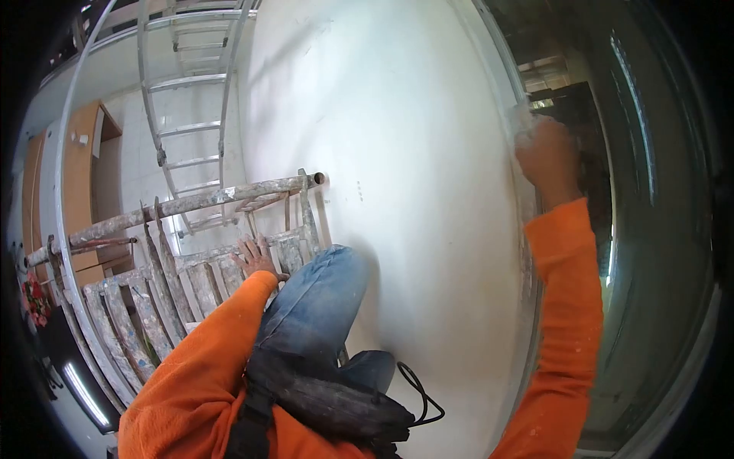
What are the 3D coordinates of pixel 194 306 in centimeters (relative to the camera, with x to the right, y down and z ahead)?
(-48.8, 21.7, 49.6)

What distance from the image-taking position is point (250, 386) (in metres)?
0.195

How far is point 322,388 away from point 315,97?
2.673 ft

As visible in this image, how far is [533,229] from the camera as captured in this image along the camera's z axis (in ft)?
0.770

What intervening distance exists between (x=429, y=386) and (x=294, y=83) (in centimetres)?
122.6

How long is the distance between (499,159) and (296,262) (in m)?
0.599

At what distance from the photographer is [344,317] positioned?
46.0 centimetres

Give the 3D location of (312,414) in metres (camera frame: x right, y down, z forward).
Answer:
(-0.070, 0.230, 0.218)

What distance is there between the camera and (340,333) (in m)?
0.445

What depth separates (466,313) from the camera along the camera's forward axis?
1.528 feet

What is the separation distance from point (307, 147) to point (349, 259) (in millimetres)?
513

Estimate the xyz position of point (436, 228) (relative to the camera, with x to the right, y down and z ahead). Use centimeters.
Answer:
(14.3, 0.0, 48.9)

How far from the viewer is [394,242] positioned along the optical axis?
1.995 ft

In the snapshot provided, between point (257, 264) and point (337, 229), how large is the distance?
0.322 meters

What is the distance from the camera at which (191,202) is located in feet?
1.576

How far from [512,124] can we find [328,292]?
1.516 feet

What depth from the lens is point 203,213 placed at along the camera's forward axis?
1601mm

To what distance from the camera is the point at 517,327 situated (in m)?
0.378
